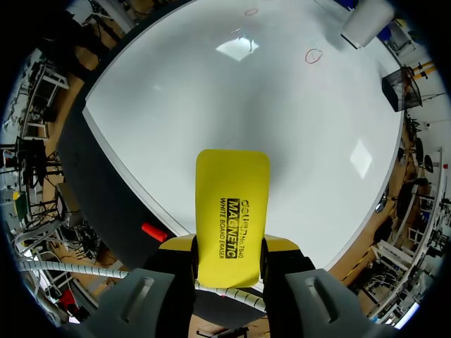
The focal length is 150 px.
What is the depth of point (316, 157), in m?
0.170
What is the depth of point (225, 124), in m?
0.173
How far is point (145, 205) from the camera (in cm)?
18.4
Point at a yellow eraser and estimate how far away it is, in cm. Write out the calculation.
Pixel: (232, 177)
Opposite edges: (196, 218), (265, 218)
Size in pixels = 265 - 196 = 69 px
Actual size ≈ 4.2 cm
Depth = focal length * actual size / size in pixels = 150 * 4.2 / 69 = 9.1 cm
